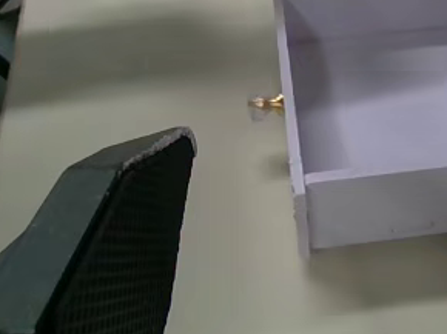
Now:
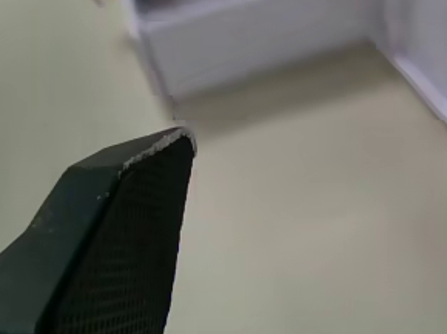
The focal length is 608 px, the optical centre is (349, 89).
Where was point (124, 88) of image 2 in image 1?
[266, 217]
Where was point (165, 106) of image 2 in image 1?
[306, 255]
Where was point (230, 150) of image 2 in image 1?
[368, 327]
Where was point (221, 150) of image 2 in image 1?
[358, 324]
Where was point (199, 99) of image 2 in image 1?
[343, 250]
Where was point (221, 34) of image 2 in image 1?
[383, 194]
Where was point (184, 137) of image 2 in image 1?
on the gripper
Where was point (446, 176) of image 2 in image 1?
out of view
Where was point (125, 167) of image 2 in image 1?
on the gripper
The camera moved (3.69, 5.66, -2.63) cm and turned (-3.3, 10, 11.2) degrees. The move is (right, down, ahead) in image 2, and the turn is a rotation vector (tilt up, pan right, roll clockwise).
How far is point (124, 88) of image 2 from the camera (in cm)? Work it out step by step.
Same point in image 1: (266, 217)
Lens distortion: small
Without the rotation = (266, 217) rotated by (3.3, -10, -11.2) degrees = (181, 209)
Shift in y = 209 - 88 = 121 px
Pixels from centre = 209 - 89 = 120 px
Depth = (focal length * move down - pixels from centre * move ahead) / shift = (608 * 5.66 - 120 * (-2.63)) / 121 = (3441.28 - (-315.6)) / 121 = 3756.88 / 121 = 31.0 cm
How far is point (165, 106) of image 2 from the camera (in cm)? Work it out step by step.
Same point in image 1: (306, 255)
Lens distortion: small
Without the rotation = (306, 255) rotated by (3.3, -10, -11.2) degrees = (229, 237)
Shift in y = 237 - 106 = 131 px
Pixels from centre = 237 - 89 = 148 px
Depth = (focal length * move down - pixels from centre * move ahead) / shift = (608 * 5.66 - 148 * (-2.63)) / 131 = (3441.28 - (-389.24)) / 131 = 3830.52 / 131 = 29.2 cm
